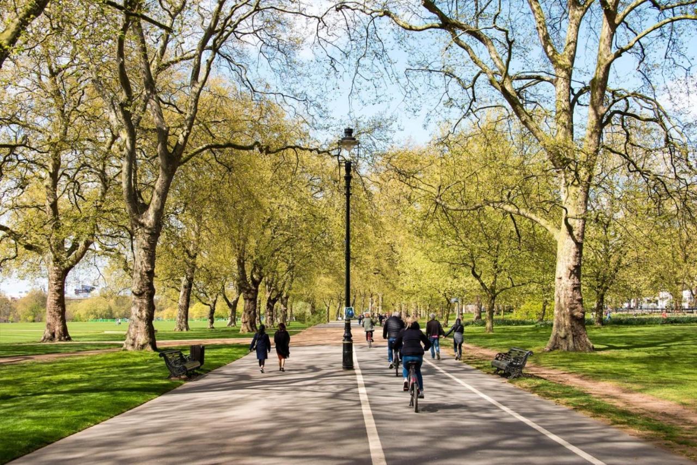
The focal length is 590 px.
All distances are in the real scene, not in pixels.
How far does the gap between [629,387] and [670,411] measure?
11.8ft

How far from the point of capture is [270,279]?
54.3m

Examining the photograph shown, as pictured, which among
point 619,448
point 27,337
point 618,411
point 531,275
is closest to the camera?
point 619,448

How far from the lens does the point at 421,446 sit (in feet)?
25.9

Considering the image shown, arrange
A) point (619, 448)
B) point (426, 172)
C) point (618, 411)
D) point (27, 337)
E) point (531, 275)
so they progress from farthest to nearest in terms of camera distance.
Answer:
point (27, 337) → point (531, 275) → point (426, 172) → point (618, 411) → point (619, 448)

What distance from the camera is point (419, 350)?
1161 cm

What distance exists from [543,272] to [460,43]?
20.9m

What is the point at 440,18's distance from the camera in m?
23.7

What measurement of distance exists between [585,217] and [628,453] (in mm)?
13240

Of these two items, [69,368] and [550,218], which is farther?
[550,218]

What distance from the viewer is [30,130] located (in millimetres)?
26484

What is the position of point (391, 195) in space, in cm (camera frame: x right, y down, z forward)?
(225, -192, 3106)

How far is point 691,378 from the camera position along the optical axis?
17.0 metres

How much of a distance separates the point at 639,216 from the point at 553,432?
11783 mm

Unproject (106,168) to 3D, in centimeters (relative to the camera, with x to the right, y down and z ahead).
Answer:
(-1341, -356, 3269)

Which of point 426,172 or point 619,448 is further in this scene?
point 426,172

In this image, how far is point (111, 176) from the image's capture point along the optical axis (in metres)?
31.0

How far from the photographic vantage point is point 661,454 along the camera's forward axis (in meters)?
7.90

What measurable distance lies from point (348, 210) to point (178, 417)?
36.4 ft

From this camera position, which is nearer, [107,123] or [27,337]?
[107,123]

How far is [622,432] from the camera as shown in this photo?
371 inches

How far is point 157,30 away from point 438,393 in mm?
15515

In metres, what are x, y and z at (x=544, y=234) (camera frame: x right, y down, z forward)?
(13.31, 0.15, 40.12)
